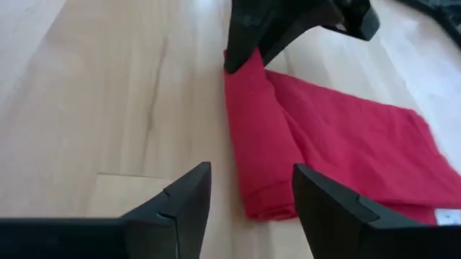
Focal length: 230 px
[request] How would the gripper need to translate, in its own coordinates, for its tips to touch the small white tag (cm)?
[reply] To get to the small white tag: 17.8 cm to the right, 8.6 cm down and 6.7 cm forward.
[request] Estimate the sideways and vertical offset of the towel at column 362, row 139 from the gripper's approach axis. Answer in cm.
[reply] In the end effector's frame, pointing the fingers straight at the towel at column 362, row 139 calls for a shift of 10.6 cm to the right and 2.5 cm down.
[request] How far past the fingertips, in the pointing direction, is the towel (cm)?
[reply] It's 9.5 cm.
